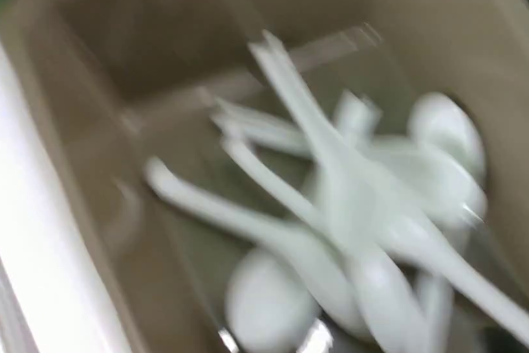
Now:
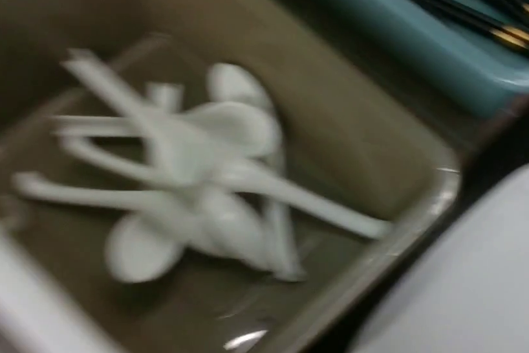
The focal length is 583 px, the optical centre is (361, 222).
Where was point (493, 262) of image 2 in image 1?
out of view
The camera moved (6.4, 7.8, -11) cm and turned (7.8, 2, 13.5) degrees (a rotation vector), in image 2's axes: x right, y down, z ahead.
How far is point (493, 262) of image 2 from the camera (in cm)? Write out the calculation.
In image 1: out of view, so can't triangulate
Depth ≈ 40.8 cm
